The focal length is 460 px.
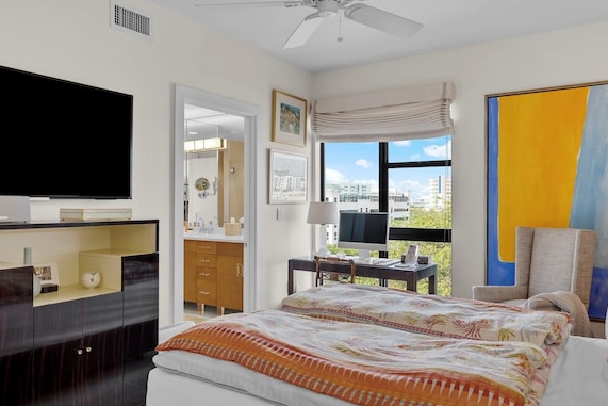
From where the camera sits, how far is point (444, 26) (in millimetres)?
3629

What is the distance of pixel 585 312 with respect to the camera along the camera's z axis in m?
2.79

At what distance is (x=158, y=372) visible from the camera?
1756 millimetres

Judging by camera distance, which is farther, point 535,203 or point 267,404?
point 535,203

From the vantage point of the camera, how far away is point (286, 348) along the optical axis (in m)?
1.53

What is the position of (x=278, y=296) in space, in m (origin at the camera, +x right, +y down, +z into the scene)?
(-0.25, 0.93, 4.53)

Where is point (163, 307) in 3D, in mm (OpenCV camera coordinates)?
(-1020, 758, 3329)

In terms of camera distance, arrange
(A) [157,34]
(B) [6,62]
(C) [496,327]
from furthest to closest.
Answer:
(A) [157,34] > (B) [6,62] > (C) [496,327]

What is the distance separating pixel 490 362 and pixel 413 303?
0.86 meters

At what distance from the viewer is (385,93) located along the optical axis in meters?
4.49

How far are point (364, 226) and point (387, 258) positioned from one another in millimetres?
462

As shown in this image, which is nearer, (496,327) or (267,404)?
(267,404)

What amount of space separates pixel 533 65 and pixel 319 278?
2.62 metres

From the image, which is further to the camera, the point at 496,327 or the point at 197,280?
the point at 197,280

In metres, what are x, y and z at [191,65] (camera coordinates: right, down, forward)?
(-0.87, -1.06, 3.57)

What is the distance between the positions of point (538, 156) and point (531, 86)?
0.59 metres

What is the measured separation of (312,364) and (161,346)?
27.5 inches

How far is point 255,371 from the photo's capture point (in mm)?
1505

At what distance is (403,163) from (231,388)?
344 centimetres

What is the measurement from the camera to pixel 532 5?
3.24 metres

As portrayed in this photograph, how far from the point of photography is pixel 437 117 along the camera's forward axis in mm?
4197

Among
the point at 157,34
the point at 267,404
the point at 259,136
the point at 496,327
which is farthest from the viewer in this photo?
the point at 259,136

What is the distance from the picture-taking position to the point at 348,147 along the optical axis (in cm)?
493
